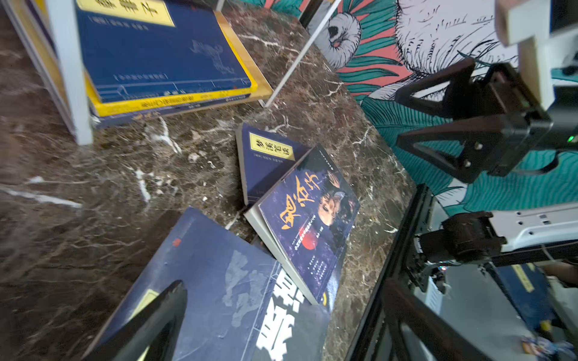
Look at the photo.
**In the unaltered camera image, is the yellow book at (103, 109) to the right or left of the gripper?**
left

**Imagine walking toward the camera from a point far beyond both objects along its line of sight. Which would you reach second, the navy book at (269, 153) or the yellow book at (103, 109)?**
the yellow book

**If the yellow book at (103, 109) were dragged vertically to the bottom of the photo, would the bottom-left quarter contain it?**
yes

**Moving from the blue book at (155, 47) to the dark book at (302, 218), does the horizontal pixel coordinate increase?**
yes

**Suppose the picture is reflected across a vertical line. Would the blue book at (155, 47) then sit to the left or right of the dark book at (302, 218)?**
right

